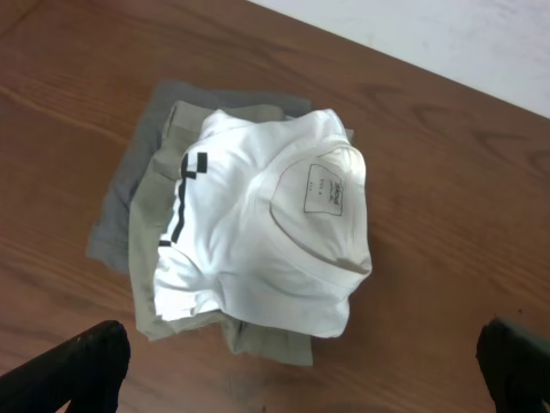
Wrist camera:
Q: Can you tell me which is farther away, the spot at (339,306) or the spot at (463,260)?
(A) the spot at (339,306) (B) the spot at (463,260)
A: (B) the spot at (463,260)
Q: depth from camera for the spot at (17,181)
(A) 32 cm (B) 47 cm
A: (B) 47 cm
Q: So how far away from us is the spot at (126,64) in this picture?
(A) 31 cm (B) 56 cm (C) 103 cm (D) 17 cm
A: (B) 56 cm
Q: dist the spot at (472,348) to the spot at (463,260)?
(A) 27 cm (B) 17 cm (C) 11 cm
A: (C) 11 cm
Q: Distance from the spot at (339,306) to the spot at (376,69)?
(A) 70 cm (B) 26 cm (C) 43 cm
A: (C) 43 cm
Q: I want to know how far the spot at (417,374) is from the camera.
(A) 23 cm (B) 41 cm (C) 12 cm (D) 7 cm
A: (B) 41 cm
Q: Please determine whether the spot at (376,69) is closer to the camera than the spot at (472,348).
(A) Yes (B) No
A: (B) No
